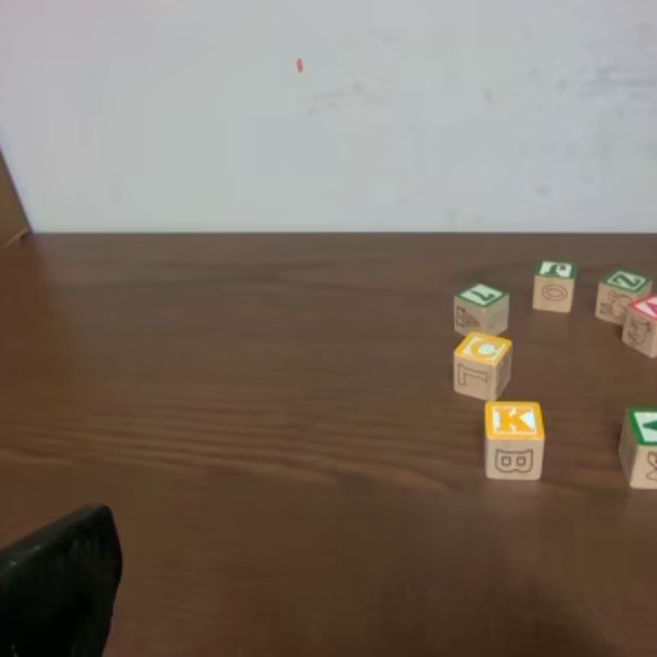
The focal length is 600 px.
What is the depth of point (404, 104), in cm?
56.4
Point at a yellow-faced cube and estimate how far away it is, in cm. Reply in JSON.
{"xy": [515, 431], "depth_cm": 31.1}
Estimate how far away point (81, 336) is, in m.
0.479
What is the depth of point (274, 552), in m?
0.290
